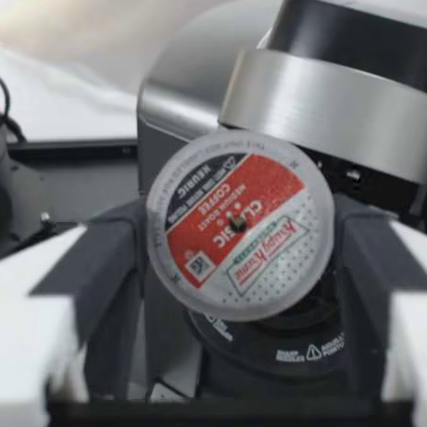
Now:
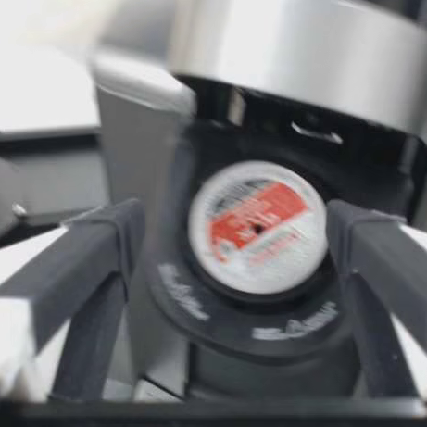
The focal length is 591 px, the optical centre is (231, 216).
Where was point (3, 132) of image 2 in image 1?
[31, 141]
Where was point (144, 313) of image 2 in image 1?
[168, 325]
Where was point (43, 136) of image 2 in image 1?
[69, 146]
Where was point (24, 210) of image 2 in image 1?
[51, 218]
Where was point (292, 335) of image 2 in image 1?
[309, 358]
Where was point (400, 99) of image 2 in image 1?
[418, 159]
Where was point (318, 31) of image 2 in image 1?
[350, 100]
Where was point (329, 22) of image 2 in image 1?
[360, 93]
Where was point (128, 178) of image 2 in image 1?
hidden
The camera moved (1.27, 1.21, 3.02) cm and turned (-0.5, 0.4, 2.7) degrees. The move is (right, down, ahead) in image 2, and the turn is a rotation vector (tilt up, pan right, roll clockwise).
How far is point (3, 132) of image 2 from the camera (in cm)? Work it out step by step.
In image 1: (31, 141)
Lens distortion: small
Without the rotation = (31, 141) rotated by (0.5, -0.4, -2.7) degrees = (23, 145)
Shift in x = 23 - 3 = 20 px
Pixels from centre = 23 - 231 = -208 px
Depth = (focal length * move right - pixels from centre * move ahead) / shift = (591 * 1.27 - (-208) * 3.02) / 20 = (750.57 - (-628.16)) / 20 = 1378.73 / 20 = 68.9 cm
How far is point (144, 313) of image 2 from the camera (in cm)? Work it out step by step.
In image 1: (168, 325)
Lens distortion: small
Without the rotation = (168, 325) rotated by (0.5, -0.4, -2.7) degrees = (169, 323)
Shift in x = 169 - 144 = 25 px
Pixels from centre = 169 - 231 = -62 px
Depth = (focal length * move right - pixels from centre * move ahead) / shift = (591 * 1.27 - (-62) * 3.02) / 25 = (750.57 - (-187.24)) / 25 = 937.81 / 25 = 37.5 cm
